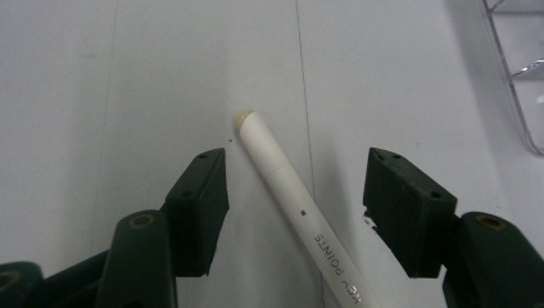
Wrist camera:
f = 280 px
Tell me how far into the scene the point at (397, 128) sits, measured from the camera. Answer in centimeters. A rough figure will do.
Around 13 centimeters.

For this image, determine the depth of the point at (203, 51). Answer in centimeters. A rough figure will do.
Around 14 centimeters.

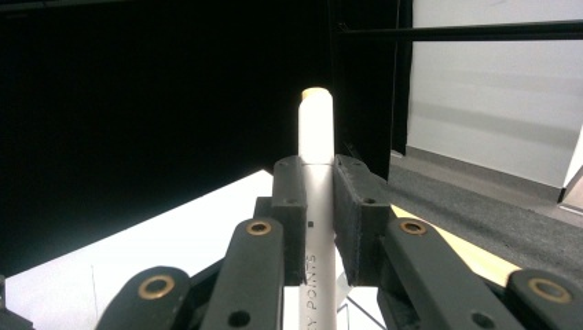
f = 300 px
Tell me how far into the scene the point at (403, 161) sits, measured from the camera. Answer in centimeters. A rough figure will do.
Around 177 centimeters.

For this image, determine the depth of the point at (563, 224). Answer in centimeters. A rough figure will do.
Around 118 centimeters.

